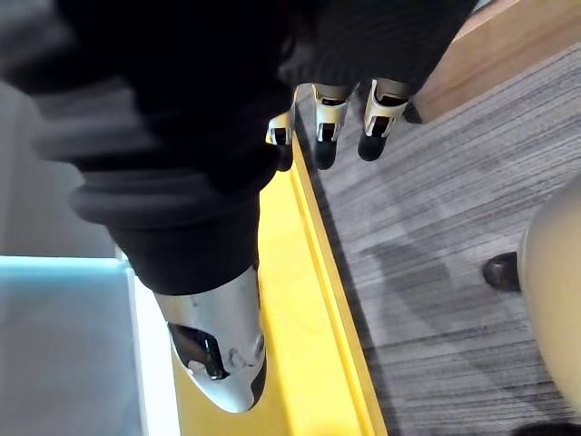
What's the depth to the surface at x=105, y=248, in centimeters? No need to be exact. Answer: The surface at x=105, y=248 sits about 98 cm away.
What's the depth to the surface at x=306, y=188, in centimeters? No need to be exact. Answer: The surface at x=306, y=188 sits about 55 cm away.
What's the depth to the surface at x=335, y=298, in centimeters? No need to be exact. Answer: The surface at x=335, y=298 sits about 47 cm away.
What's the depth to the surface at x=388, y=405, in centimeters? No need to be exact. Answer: The surface at x=388, y=405 sits about 59 cm away.
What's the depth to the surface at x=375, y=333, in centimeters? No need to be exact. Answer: The surface at x=375, y=333 sits about 62 cm away.
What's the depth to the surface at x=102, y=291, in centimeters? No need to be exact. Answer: The surface at x=102, y=291 sits about 94 cm away.
